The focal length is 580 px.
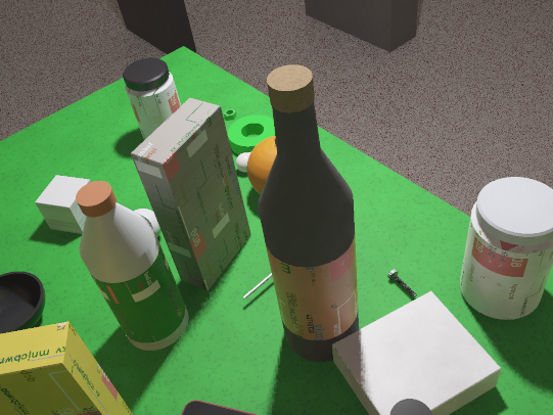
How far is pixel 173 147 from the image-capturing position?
0.526 meters

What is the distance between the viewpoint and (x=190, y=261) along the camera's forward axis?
616mm

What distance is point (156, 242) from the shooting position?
536 mm

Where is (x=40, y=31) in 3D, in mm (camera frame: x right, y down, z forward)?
(-1047, -782, 2616)

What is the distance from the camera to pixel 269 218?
1.461 ft

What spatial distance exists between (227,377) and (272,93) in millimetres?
310

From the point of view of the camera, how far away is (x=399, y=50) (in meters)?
2.155

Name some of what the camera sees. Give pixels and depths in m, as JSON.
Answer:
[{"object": "block", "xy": [62, 204], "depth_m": 0.701}, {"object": "box", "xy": [415, 361], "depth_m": 0.520}]

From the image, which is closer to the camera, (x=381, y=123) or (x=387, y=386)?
(x=387, y=386)

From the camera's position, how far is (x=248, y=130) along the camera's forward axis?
824 mm

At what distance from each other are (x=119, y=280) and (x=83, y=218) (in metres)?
0.237

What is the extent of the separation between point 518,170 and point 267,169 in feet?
3.940

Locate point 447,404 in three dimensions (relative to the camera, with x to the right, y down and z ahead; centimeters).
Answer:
(14.6, 16.9, 49.6)

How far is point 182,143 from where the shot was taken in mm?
529

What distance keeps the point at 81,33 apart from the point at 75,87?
1.409ft

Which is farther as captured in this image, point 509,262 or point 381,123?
point 381,123

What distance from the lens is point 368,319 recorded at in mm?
595
